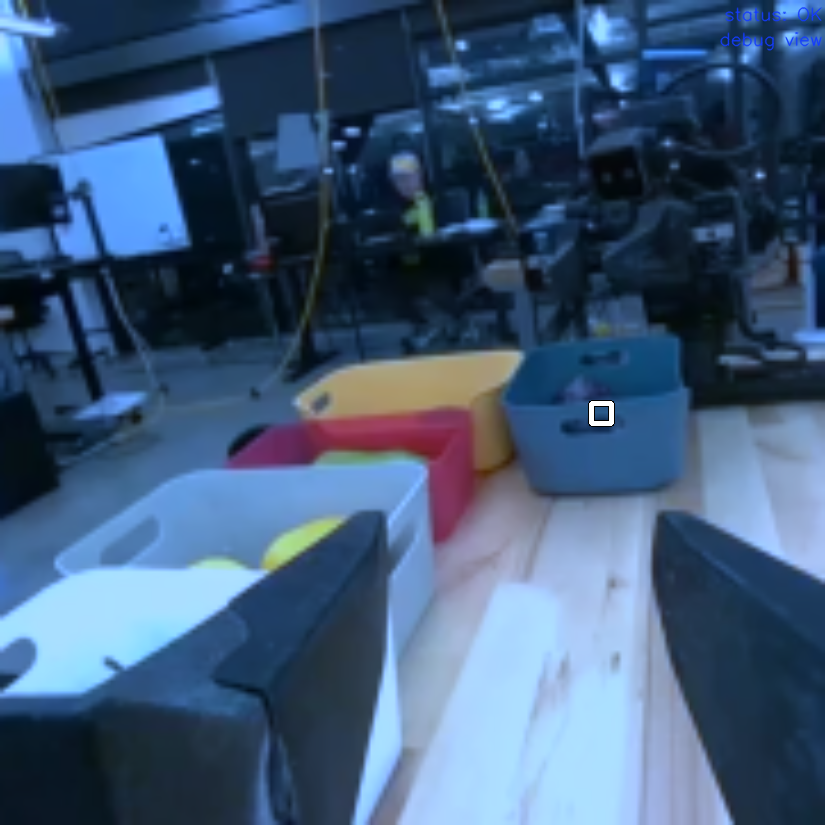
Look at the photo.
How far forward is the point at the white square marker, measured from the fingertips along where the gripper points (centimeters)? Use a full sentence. The approach depth from the fingertips to the point at the white square marker is about 41.7 cm.
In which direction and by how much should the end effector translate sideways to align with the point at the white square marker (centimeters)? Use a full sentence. The off-center distance of the point at the white square marker from the gripper centerline is 9.8 cm right.
